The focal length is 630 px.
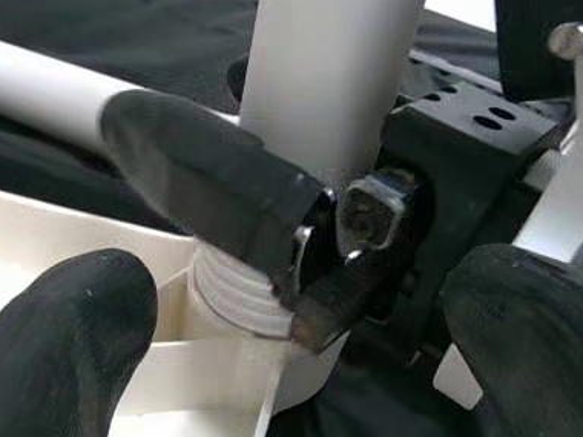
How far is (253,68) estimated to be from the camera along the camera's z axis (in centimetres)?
14.1

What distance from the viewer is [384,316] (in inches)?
6.16

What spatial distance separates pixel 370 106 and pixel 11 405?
10.1 cm

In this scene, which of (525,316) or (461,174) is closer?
(525,316)

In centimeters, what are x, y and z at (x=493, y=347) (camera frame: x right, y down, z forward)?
(2.8, 1.8, 8.9)

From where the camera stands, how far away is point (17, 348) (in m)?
0.06

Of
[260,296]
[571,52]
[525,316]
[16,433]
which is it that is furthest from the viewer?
[260,296]

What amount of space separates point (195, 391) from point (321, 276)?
2.72 inches

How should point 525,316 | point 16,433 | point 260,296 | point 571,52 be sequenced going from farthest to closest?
point 260,296, point 571,52, point 525,316, point 16,433

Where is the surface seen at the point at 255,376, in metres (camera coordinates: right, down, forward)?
(-0.010, 0.045, 0.179)

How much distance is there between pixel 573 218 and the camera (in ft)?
0.40

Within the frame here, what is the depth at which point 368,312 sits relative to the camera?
15.1cm

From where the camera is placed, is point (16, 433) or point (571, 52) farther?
point (571, 52)

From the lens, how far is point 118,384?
0.09m

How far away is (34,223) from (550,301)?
0.519 feet

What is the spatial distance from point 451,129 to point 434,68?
0.107 ft

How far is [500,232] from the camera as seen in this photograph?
13.5 cm

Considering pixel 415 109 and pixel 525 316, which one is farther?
pixel 415 109

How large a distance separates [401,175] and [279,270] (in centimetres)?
3.4

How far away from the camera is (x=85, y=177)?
262 millimetres

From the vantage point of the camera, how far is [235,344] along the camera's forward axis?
17.2 cm

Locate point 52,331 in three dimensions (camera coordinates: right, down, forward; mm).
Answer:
(-27, 13, 69)

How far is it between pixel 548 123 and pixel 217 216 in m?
0.08
